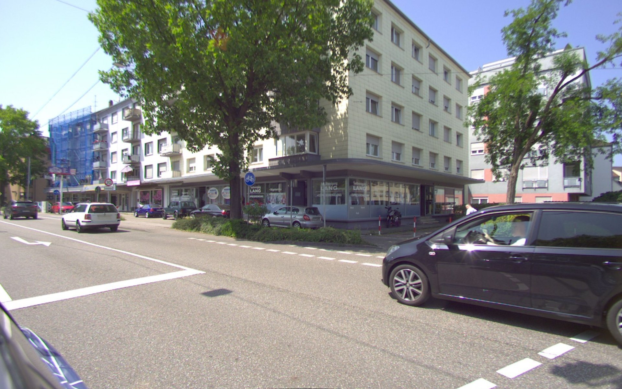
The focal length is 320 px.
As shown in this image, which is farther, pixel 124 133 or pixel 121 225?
pixel 124 133

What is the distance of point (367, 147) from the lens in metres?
21.6

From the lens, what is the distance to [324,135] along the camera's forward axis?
817 inches

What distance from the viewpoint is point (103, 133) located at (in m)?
49.3

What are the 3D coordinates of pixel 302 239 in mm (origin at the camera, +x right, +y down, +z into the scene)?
(-149, 1689, 12262)

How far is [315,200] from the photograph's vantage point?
21.5 meters

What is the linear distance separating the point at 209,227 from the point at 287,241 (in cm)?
510

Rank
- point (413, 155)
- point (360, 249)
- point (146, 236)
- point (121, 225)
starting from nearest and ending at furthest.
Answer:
point (360, 249) → point (146, 236) → point (121, 225) → point (413, 155)

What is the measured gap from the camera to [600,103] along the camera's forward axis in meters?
18.5

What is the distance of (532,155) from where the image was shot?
22936 millimetres

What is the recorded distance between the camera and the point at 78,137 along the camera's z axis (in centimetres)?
5643

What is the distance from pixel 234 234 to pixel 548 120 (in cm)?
2139

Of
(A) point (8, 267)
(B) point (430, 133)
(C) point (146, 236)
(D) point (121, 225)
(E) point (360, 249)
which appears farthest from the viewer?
(B) point (430, 133)

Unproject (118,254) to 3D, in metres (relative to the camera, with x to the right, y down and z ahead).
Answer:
(-5.75, 1.82, 9.89)

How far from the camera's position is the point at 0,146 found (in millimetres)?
61546

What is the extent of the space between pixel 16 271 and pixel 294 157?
15574 mm

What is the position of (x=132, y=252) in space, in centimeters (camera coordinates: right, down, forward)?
(-566, 186, 1057)

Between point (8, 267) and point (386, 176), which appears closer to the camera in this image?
point (8, 267)

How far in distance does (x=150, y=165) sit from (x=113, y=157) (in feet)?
41.7

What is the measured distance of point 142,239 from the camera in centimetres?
1467

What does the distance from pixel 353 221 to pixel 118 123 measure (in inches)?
1684

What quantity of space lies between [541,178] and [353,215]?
107ft

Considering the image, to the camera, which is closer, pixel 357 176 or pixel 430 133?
pixel 357 176
